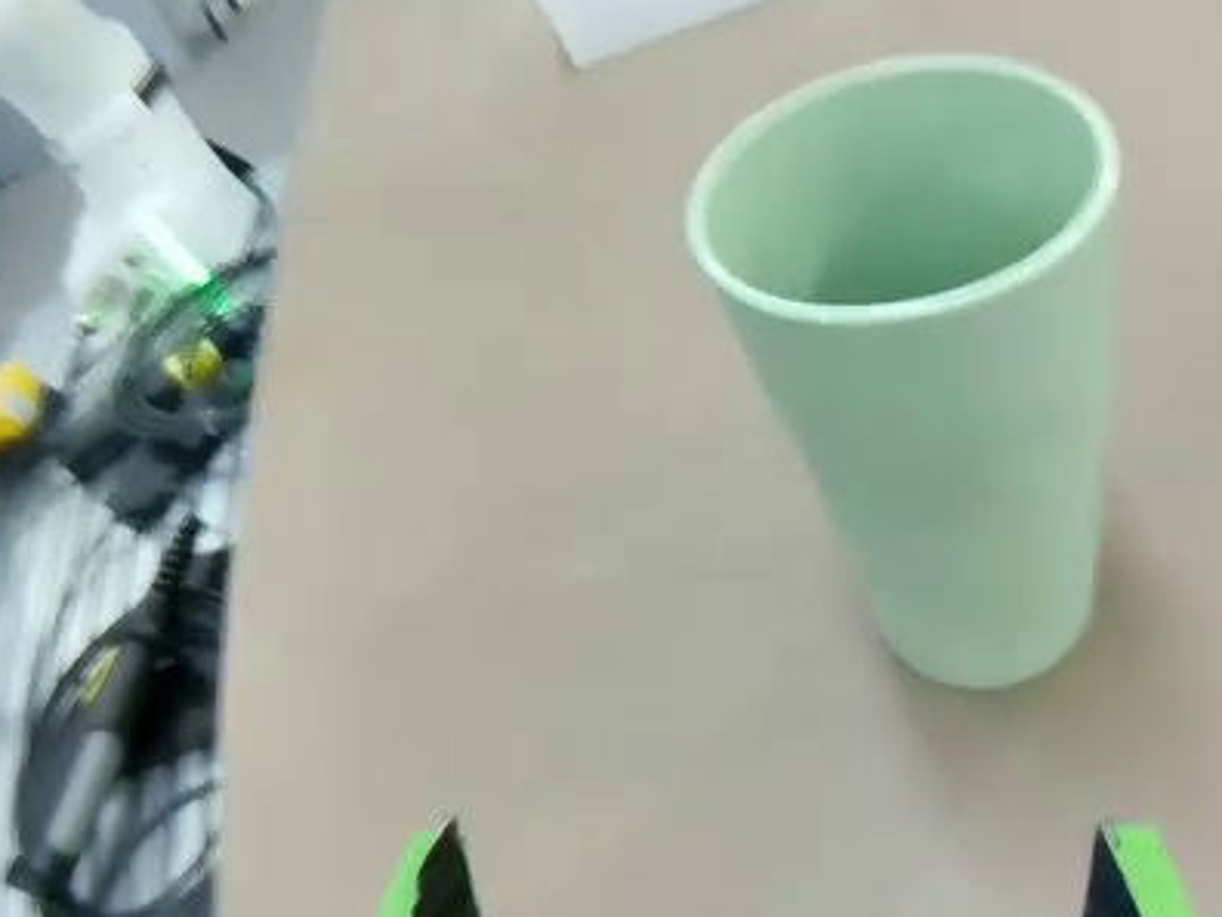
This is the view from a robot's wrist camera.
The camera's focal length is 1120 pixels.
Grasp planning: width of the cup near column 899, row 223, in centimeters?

7.5 centimeters

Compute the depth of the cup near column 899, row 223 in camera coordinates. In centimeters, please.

27.0 centimeters

